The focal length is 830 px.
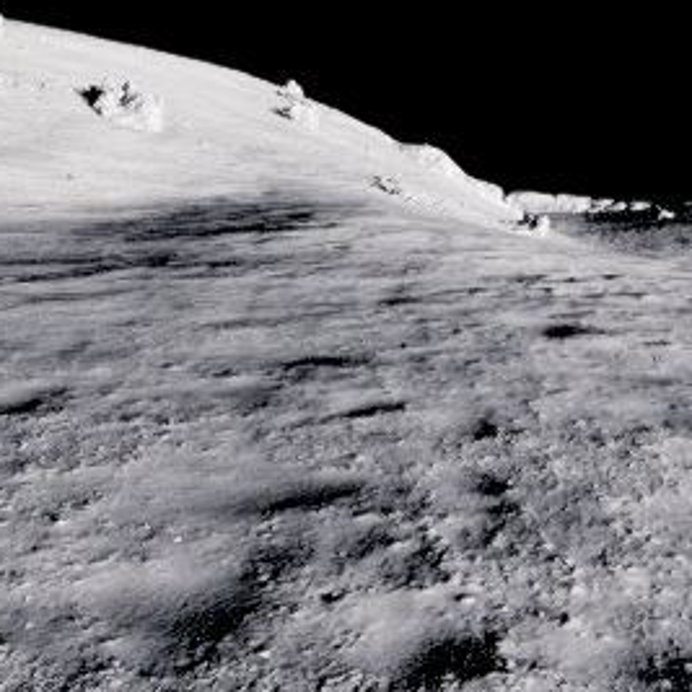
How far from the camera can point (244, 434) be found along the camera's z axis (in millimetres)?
7213

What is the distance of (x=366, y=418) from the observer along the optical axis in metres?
7.85

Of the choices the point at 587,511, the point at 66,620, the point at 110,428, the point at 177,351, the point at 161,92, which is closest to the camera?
the point at 66,620

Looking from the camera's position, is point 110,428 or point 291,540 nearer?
point 291,540

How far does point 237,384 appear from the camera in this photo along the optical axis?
877 cm

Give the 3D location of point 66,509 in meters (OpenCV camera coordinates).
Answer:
(-1.80, 0.99, 5.51)

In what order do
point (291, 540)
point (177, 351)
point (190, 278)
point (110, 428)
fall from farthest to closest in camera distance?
point (190, 278) > point (177, 351) > point (110, 428) > point (291, 540)

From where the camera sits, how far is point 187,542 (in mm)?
5167

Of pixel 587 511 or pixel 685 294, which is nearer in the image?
pixel 587 511

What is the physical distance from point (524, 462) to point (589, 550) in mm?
1528

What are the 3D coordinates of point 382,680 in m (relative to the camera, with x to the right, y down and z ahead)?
(0.15, 1.42, 4.01)

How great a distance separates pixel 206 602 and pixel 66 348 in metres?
6.11

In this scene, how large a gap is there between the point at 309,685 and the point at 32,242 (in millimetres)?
20934

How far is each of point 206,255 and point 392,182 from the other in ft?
140

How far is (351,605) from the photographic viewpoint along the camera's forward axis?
4621 millimetres

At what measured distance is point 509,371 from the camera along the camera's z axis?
10031 mm

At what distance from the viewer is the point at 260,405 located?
807cm

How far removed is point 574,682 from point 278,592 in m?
1.51

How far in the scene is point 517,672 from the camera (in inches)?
163

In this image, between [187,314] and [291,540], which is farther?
[187,314]

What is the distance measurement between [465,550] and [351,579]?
32.4 inches

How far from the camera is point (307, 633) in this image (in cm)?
432

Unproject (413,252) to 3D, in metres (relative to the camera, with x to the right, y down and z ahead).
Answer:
(1.78, -2.63, 22.30)
